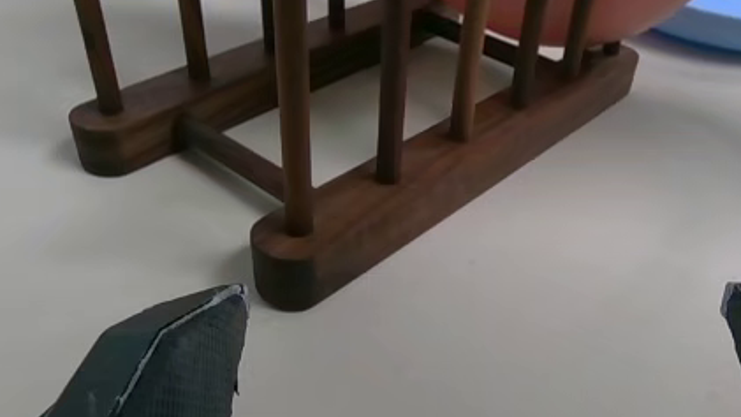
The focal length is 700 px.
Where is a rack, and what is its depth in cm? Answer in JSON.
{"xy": [330, 231], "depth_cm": 20.0}
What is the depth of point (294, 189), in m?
0.185
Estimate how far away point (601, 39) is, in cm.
30.1
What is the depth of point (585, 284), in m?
0.215
